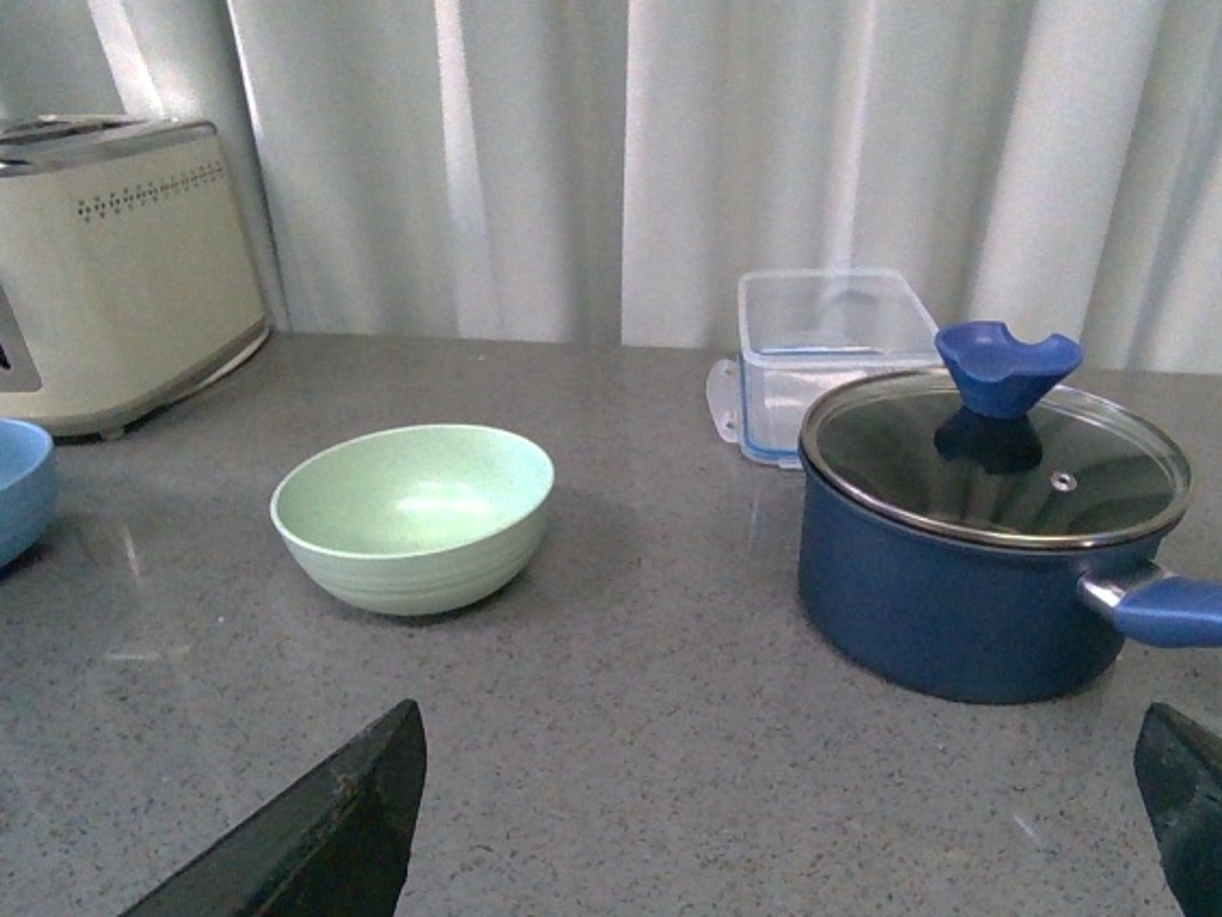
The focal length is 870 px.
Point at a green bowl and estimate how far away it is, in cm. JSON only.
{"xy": [412, 519], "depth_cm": 48.3}
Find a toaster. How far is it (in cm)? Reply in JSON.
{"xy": [133, 302], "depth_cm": 59.5}
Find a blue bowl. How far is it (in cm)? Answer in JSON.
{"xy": [27, 445], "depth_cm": 47.3}
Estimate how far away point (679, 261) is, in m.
0.724
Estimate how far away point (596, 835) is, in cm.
31.5
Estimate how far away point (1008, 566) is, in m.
0.333
